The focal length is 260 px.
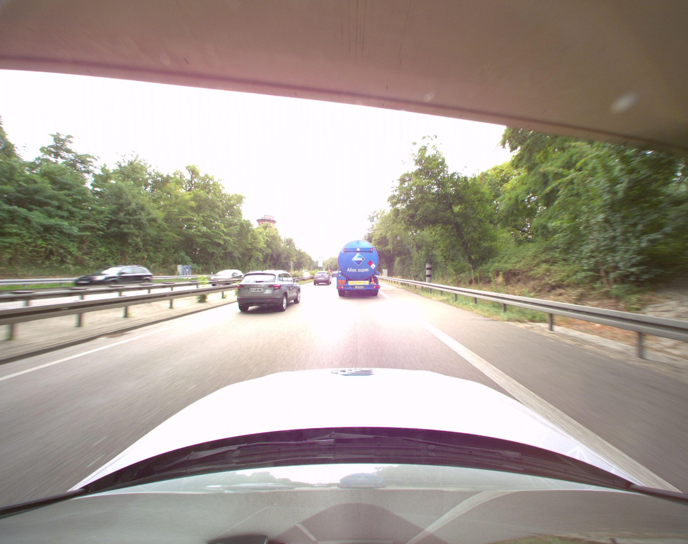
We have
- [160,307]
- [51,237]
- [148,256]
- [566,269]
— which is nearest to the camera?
[160,307]

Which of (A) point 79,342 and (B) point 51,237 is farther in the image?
(B) point 51,237

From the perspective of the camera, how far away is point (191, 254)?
41208 millimetres

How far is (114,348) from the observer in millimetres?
5171

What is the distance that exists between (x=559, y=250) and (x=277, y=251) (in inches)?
2852

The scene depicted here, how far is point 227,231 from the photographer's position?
1784 inches

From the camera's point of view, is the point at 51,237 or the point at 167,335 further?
the point at 51,237

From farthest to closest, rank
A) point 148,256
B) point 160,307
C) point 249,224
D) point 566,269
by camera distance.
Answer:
point 249,224
point 148,256
point 566,269
point 160,307

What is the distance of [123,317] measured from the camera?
8.06m

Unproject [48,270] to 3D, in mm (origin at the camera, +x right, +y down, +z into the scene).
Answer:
(-24527, -35, 20996)

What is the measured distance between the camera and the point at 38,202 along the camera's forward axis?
21270mm

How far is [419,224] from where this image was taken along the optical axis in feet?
66.9

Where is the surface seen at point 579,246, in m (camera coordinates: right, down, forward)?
(8.87, -0.93, 9.91)

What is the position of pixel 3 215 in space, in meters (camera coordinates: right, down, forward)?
(-23.80, -3.78, 17.73)

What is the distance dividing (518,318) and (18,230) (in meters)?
31.2

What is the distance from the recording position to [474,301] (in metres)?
12.2

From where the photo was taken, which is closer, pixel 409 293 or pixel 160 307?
pixel 160 307

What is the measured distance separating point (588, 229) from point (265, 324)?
39.4 feet

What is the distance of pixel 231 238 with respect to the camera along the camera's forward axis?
45.6m

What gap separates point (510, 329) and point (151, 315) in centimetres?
1092

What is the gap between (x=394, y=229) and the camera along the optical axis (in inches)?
1161

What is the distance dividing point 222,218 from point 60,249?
23.0 metres

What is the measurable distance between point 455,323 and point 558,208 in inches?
309
